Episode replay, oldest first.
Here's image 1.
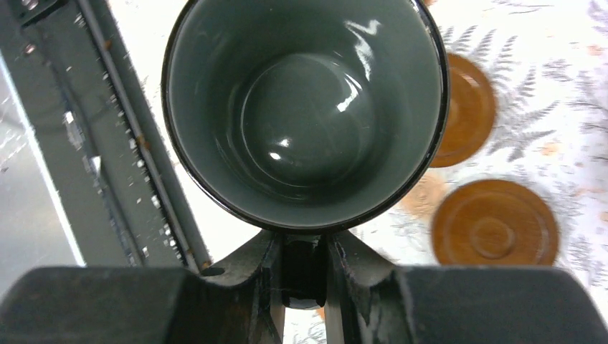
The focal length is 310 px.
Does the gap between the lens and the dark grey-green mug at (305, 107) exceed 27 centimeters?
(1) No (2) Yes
1

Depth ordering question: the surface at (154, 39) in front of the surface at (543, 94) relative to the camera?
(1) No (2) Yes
1

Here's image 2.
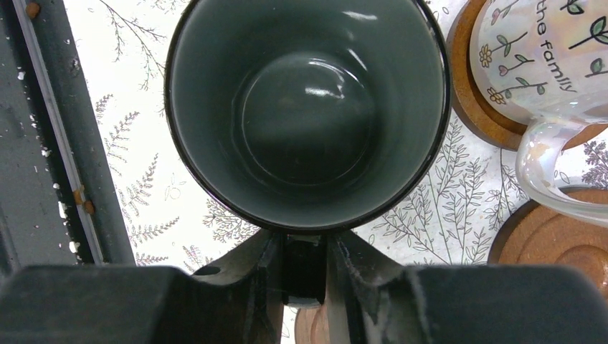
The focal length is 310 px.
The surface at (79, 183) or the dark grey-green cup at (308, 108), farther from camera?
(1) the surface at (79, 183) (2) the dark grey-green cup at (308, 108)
1

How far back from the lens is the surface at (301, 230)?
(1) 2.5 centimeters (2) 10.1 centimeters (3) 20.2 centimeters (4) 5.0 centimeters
2

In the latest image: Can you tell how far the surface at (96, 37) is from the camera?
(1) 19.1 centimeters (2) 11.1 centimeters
1

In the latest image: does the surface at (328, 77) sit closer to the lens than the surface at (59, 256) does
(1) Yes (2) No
1

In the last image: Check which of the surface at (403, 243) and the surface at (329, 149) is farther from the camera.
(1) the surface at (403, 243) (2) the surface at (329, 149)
1

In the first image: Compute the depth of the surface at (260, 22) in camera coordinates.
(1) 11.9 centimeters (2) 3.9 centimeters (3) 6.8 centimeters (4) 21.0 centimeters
1

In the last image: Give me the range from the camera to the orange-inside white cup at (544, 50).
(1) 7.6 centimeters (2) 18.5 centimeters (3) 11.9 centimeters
3

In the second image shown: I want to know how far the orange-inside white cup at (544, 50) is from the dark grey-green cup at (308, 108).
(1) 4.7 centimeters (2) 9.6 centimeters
2

